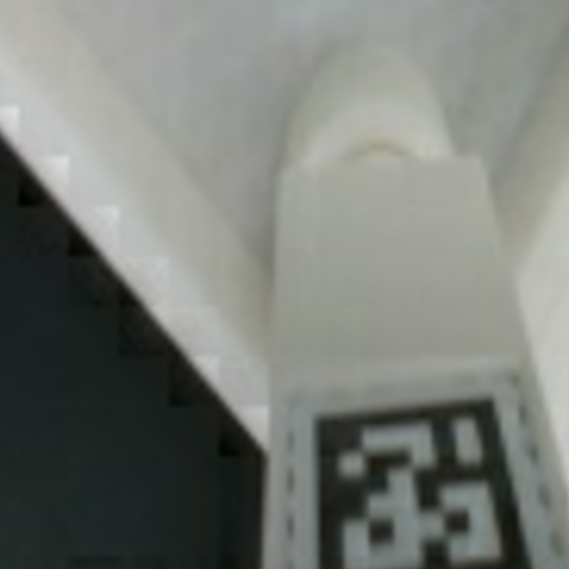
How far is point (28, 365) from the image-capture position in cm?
19.6

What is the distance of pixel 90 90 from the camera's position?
17.0 centimetres

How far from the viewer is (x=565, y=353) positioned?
16.4 centimetres

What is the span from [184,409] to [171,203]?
34 millimetres

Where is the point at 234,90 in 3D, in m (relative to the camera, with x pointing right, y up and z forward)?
(-0.009, 0.020, 0.182)

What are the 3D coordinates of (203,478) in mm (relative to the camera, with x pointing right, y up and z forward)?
(-16, -21, 201)

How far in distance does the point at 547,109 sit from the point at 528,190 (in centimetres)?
1.2

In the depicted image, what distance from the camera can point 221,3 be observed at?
0.586 ft

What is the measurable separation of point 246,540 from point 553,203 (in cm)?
7.7

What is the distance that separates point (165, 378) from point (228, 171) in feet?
0.091

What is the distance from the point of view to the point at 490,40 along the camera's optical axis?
0.587 feet

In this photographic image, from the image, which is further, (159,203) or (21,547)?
(21,547)

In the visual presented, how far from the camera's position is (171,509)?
20.2 centimetres

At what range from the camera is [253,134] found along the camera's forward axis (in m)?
0.183

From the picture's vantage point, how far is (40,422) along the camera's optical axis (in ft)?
0.651

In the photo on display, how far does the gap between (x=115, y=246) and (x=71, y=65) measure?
0.022 m

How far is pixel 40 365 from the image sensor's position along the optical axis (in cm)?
19.6

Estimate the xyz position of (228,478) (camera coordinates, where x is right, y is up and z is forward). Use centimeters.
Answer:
(-1.1, -2.2, 20.1)

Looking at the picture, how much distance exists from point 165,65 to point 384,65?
40 millimetres
